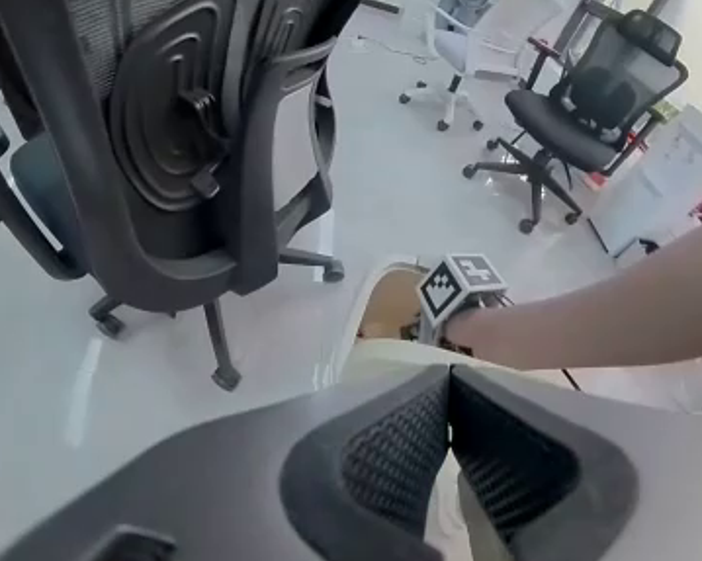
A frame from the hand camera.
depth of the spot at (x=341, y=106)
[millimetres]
The camera is 1425mm from the spot at (x=341, y=106).
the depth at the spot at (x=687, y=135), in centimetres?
It's roughly 64.3cm from the lens.
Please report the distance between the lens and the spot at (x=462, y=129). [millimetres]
It's 1503mm away.
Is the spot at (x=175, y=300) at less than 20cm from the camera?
No
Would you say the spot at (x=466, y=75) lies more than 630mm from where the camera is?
Yes
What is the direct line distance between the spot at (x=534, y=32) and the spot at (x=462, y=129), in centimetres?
About 69.9cm, straight-line.
